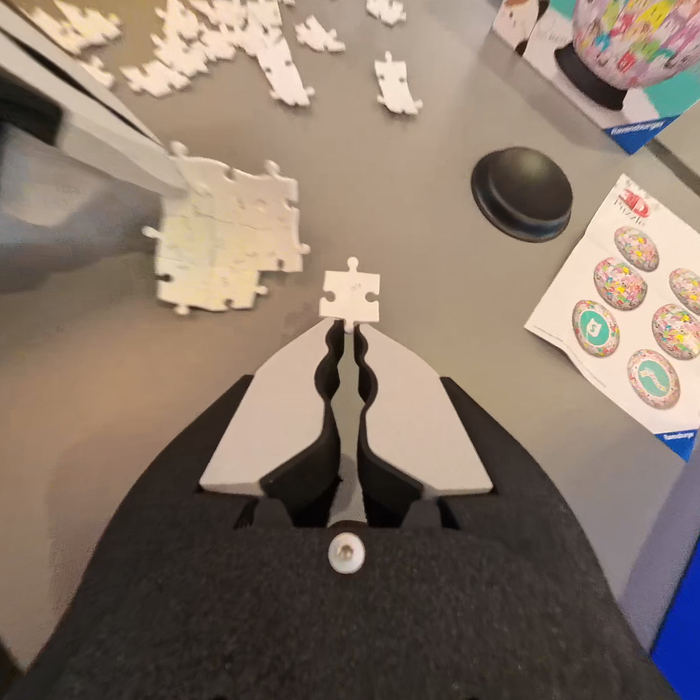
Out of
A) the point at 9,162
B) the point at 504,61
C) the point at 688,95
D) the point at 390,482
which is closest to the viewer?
the point at 390,482

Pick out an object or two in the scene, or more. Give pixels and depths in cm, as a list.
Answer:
- printed leaflet (636, 303): 23.6 cm
- black dome stand (522, 193): 23.2 cm
- puzzle box (606, 64): 26.1 cm

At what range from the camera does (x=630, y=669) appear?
4.1cm

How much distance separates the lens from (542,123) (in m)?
0.28

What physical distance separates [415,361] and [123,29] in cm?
33.2

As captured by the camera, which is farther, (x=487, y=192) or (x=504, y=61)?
(x=504, y=61)

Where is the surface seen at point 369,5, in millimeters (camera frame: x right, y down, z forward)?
(18, -319, 272)

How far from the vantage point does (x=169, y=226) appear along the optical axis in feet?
0.54

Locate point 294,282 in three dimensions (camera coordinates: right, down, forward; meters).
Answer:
(-0.036, -0.045, 0.193)

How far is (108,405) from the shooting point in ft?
0.51

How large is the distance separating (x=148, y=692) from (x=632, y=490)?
0.886 ft

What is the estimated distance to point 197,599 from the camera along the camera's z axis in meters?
0.04

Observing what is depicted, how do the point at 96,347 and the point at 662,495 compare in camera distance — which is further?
the point at 662,495

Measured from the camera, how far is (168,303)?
0.574 feet

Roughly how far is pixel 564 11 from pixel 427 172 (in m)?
0.20

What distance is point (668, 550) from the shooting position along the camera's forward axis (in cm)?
18.8

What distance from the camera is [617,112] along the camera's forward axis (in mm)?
275

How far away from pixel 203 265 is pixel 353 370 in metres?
0.11
